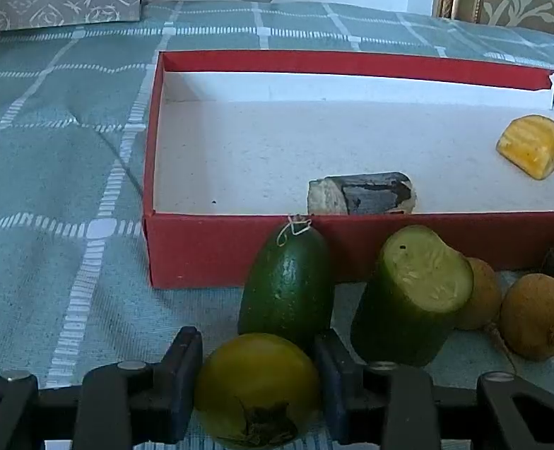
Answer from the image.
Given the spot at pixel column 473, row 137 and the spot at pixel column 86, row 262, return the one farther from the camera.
The spot at pixel column 473, row 137.
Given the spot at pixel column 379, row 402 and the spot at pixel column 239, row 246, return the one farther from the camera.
The spot at pixel column 239, row 246.
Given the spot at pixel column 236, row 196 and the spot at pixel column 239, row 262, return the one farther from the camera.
The spot at pixel column 236, row 196.
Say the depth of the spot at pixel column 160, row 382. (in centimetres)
10.3 centimetres.
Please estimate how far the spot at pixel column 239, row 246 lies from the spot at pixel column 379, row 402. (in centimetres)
9.8 centimetres.
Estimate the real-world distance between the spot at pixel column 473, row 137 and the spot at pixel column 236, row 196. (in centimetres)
17.5 centimetres.
